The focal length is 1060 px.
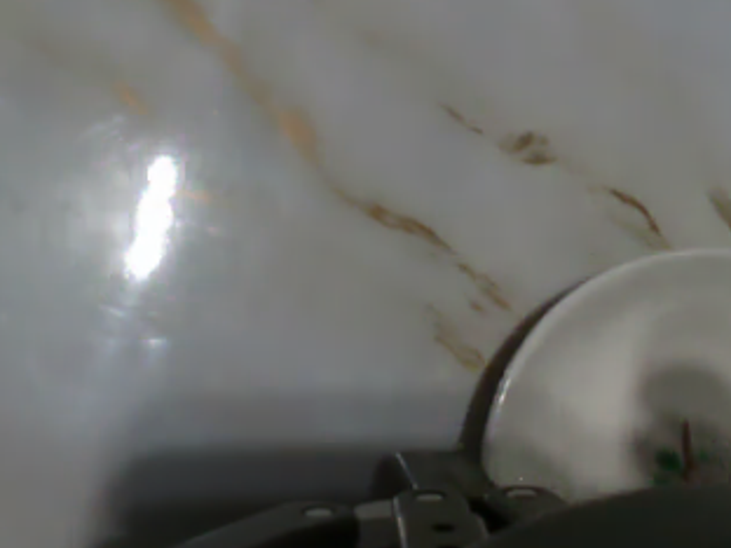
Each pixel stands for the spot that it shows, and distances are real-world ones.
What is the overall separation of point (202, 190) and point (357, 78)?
43mm

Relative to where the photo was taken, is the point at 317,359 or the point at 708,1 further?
the point at 708,1

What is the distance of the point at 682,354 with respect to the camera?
226 mm

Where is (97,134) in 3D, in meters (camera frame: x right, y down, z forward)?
(-0.057, -0.030, 0.221)

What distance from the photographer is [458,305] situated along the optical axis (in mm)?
236

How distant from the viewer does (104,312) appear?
0.22 meters

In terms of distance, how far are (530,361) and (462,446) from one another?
0.03 metres

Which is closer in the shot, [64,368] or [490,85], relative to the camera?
[64,368]

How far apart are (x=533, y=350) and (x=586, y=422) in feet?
0.06

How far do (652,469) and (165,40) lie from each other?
13.5 centimetres

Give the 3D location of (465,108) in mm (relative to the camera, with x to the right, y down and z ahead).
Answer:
(22, -37, 239)

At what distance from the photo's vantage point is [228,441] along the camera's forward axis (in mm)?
224

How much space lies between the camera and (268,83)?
0.23 m

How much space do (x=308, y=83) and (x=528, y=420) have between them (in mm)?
85

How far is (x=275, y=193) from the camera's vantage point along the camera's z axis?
22.9cm

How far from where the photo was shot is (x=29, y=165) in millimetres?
218

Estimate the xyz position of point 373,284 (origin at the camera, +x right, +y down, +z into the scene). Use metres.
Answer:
(0.002, 0.002, 0.232)

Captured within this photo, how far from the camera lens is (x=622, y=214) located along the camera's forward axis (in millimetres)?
245

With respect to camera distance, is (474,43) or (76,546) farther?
(474,43)

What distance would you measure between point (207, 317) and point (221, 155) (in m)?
0.04

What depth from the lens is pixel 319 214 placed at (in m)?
0.23
